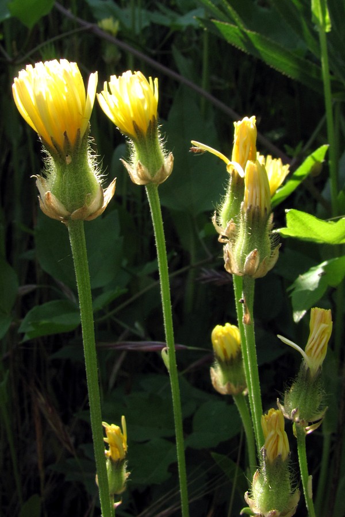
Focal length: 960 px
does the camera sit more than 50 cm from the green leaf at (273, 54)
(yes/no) No.
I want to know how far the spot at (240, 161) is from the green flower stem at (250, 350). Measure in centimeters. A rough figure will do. 3 cm.
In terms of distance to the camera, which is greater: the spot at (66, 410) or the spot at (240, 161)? The spot at (66, 410).
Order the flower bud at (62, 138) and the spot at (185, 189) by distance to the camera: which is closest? The flower bud at (62, 138).
